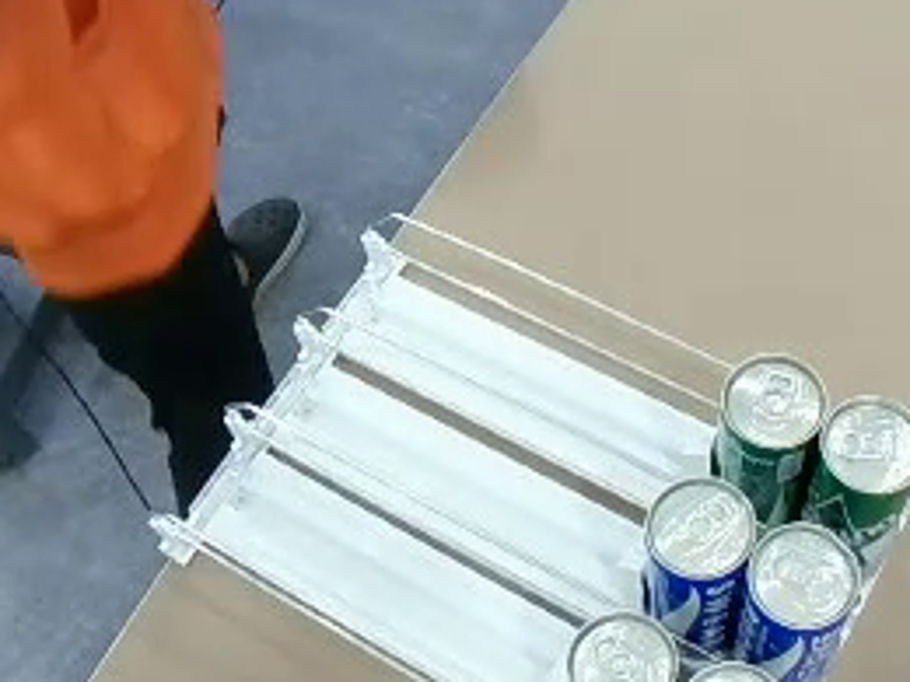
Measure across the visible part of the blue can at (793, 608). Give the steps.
True size ≈ 4.9 cm
Edge pixels: (747, 590), (844, 629)
Size in the image = √((844 - 747)² + (629 - 590)²) = 105 px
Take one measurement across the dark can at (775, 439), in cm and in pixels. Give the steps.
True size ≈ 4.7 cm
Edge pixels: (717, 432), (814, 445)
Size in the image = √((814 - 717)² + (445 - 432)²) = 98 px
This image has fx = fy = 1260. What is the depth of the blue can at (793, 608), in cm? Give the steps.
Distance from the camera = focal length × true size / size in the image = 1260 × 4.9 / 105 = 58.8 cm
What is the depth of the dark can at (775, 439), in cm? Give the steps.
Distance from the camera = focal length × true size / size in the image = 1260 × 4.7 / 98 = 60.4 cm
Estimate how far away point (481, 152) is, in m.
0.86
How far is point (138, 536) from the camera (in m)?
1.76
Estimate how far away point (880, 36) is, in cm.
87.5
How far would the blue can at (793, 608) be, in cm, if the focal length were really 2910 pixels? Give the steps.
Distance from the camera = focal length × true size / size in the image = 2910 × 4.9 / 105 = 135.8 cm
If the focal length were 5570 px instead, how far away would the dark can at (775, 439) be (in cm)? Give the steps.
Distance from the camera = focal length × true size / size in the image = 5570 × 4.7 / 98 = 267.1 cm
